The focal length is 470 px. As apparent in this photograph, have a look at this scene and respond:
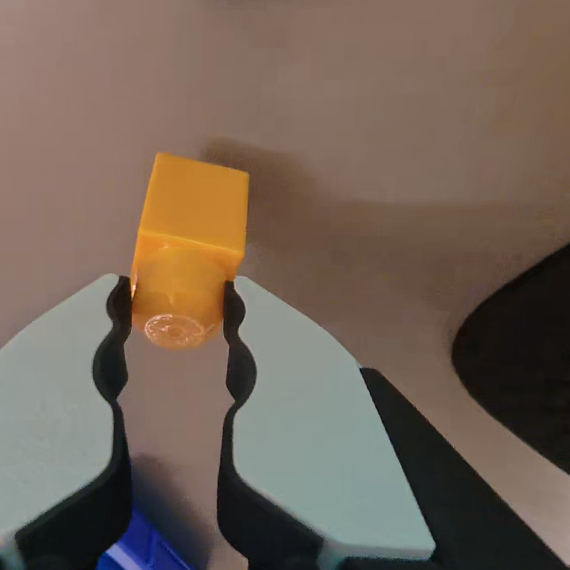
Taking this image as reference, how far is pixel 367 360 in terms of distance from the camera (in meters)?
0.257

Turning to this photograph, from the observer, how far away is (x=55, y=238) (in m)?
0.195

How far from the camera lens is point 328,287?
227mm

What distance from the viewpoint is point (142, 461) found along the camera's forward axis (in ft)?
0.950

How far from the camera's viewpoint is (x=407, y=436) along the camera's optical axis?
0.084 metres

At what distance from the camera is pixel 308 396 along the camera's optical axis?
0.088 m

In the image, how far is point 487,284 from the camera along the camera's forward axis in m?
0.236

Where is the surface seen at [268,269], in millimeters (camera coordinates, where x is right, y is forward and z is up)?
(-10, 218, 5)

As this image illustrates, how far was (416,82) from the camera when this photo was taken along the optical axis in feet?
0.598

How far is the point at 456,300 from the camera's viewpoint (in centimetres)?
23.9
